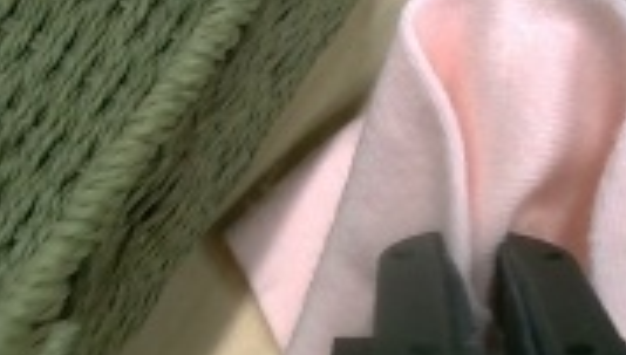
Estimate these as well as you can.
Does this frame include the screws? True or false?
false
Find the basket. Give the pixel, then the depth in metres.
89,75, 0.25 m
